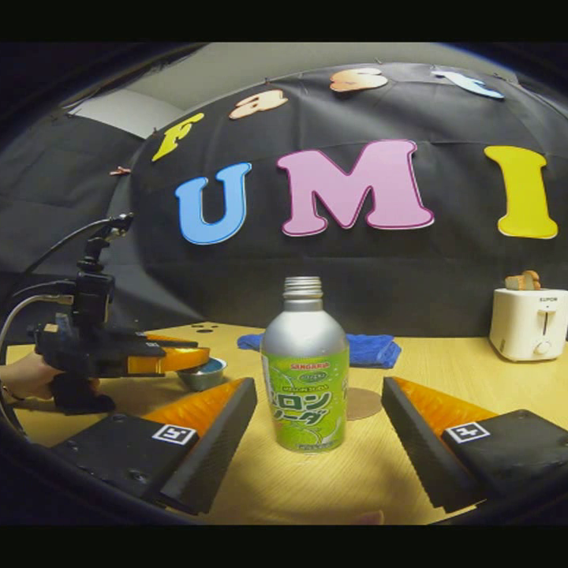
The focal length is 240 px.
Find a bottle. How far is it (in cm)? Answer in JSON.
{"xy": [304, 344], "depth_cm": 15.6}
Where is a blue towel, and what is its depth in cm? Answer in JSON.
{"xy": [374, 352], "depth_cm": 38.9}
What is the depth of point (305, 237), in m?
0.547
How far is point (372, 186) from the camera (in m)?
0.456
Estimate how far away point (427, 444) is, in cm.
6.8
